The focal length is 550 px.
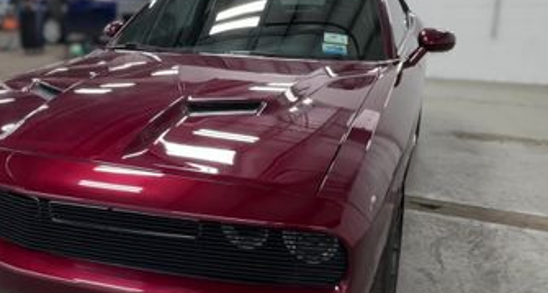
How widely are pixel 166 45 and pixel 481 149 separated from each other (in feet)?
9.95

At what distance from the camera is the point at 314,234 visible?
1.16m

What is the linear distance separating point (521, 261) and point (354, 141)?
5.43 feet

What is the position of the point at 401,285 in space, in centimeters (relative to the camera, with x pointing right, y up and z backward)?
(51, -57, -238)

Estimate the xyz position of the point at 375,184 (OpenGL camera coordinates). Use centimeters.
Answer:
(22, -9, -133)

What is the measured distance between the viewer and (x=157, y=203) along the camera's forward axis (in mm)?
1141

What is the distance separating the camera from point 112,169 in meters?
1.21

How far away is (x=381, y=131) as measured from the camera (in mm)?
1577

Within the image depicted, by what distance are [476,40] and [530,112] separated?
231cm

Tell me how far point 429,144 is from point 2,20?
15287 mm

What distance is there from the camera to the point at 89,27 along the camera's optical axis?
10.9m

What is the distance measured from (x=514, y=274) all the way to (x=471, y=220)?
587 mm

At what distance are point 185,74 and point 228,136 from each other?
607 millimetres

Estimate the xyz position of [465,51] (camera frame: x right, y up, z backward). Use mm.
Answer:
(2537, 1278, -8328)

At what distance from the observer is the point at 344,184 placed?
1.22 m

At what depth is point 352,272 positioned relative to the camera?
1.17 meters

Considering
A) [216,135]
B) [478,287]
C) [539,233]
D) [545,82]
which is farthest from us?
[545,82]

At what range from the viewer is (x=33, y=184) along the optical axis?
1209 millimetres

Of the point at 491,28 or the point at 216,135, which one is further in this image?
the point at 491,28

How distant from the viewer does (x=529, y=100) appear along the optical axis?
6891mm

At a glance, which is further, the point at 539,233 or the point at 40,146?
the point at 539,233

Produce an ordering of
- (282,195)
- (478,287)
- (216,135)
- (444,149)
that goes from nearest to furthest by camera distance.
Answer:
(282,195) → (216,135) → (478,287) → (444,149)

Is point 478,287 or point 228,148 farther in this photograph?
point 478,287
